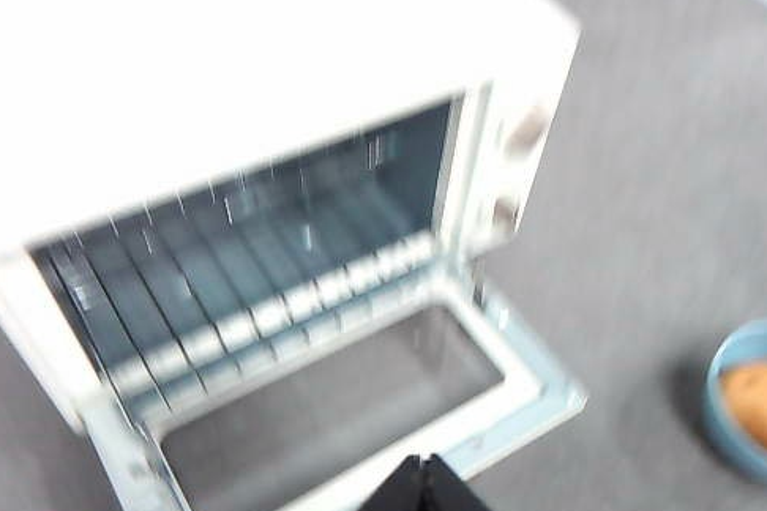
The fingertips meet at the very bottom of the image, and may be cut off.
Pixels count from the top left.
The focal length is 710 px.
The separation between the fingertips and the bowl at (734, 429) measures 17 inches.
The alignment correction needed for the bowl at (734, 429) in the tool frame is 8 inches right and 6 inches down.
